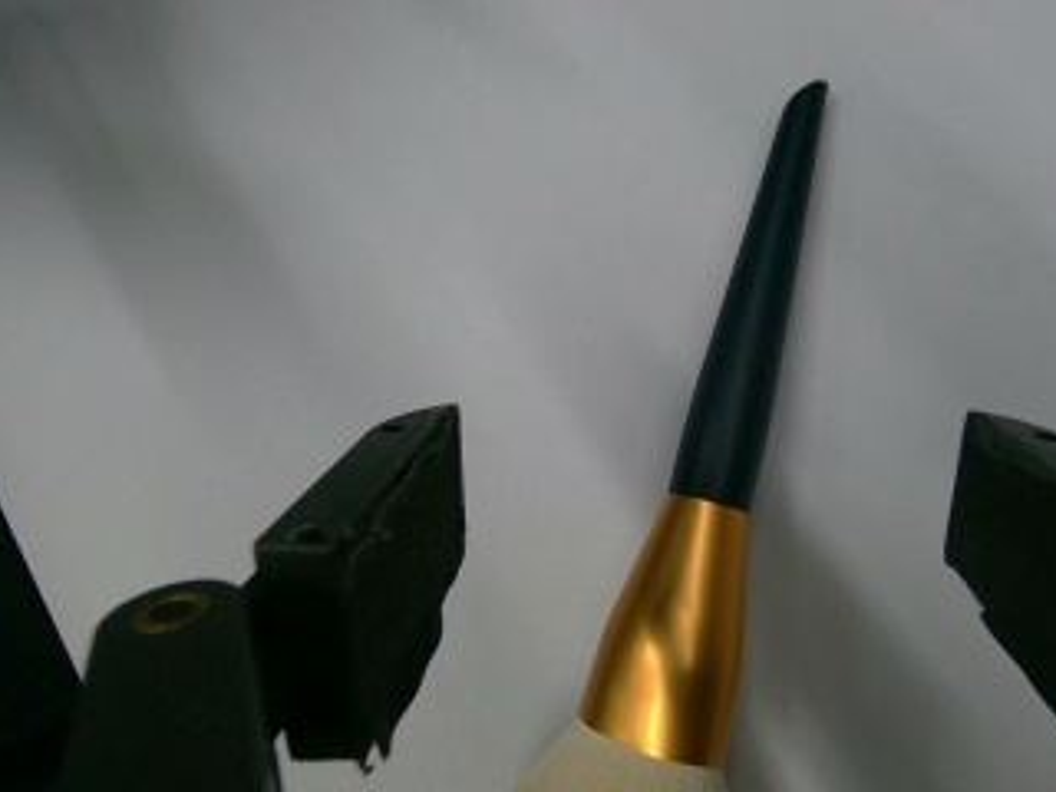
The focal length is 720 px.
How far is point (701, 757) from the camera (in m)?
0.124
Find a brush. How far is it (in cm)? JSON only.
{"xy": [645, 740], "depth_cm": 12.4}
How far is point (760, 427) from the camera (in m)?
0.146
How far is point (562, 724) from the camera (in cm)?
15.2
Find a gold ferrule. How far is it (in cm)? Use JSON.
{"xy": [664, 681], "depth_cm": 12.8}
